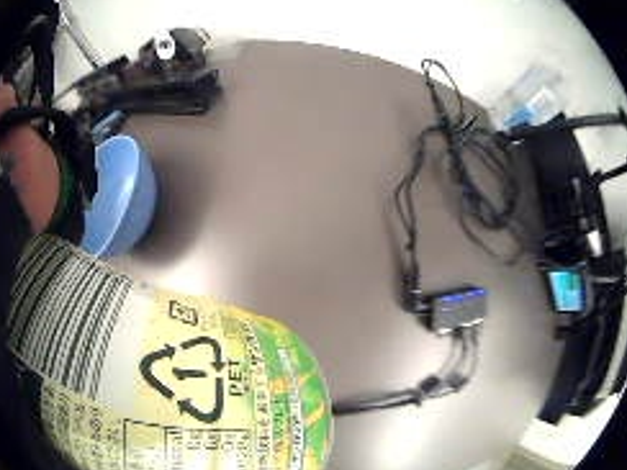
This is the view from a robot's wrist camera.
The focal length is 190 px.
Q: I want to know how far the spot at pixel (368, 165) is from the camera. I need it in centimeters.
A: 22.6
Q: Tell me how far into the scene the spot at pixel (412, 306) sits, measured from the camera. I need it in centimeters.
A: 19.4
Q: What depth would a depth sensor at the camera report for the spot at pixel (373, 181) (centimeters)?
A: 22.3
